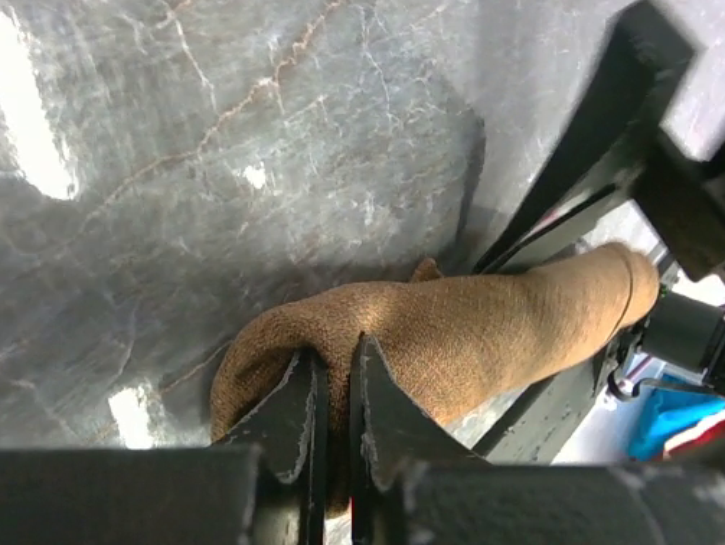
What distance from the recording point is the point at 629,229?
41.0 cm

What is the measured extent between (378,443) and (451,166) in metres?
0.13

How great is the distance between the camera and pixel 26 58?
0.09m

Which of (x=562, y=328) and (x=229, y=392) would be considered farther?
(x=562, y=328)

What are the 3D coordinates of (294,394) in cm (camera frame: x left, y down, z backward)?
(1.2, 2.2, -10.2)

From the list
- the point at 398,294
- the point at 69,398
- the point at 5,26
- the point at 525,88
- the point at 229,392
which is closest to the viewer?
the point at 5,26

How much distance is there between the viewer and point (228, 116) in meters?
0.12

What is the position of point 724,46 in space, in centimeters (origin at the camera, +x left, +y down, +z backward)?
(-27.8, -17.3, -43.9)

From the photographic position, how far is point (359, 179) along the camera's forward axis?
159mm

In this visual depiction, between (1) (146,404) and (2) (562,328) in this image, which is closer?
(1) (146,404)

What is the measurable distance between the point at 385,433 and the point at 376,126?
9.7 cm

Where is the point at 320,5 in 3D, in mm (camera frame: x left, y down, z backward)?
(9, -60, -127)

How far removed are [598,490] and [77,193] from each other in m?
0.10

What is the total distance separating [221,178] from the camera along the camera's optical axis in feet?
0.40

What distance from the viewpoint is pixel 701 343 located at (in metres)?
0.48

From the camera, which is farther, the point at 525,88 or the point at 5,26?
the point at 525,88

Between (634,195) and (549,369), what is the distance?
0.07m

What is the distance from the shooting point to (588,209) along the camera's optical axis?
0.655 feet

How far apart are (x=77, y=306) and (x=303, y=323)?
0.05m

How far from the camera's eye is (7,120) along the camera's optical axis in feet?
0.29

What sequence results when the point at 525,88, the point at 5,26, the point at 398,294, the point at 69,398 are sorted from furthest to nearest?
the point at 525,88, the point at 398,294, the point at 69,398, the point at 5,26

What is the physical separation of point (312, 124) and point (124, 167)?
49 mm

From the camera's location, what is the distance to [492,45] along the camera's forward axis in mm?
187
